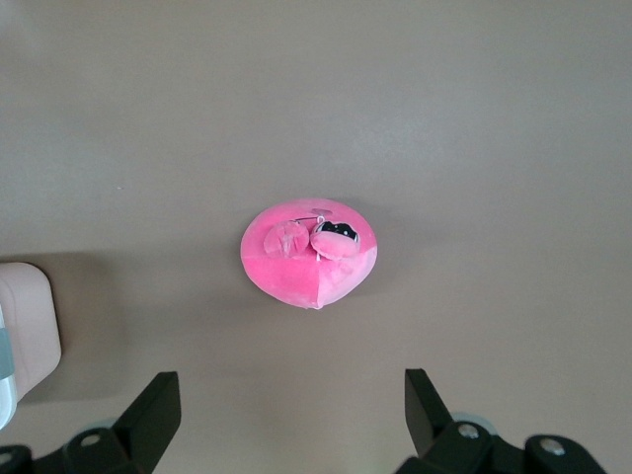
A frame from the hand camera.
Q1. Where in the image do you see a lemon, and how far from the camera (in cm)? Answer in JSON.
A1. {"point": null, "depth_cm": null}

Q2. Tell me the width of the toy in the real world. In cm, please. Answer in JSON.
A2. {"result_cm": 16.2}

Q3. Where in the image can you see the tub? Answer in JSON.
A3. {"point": [28, 326]}

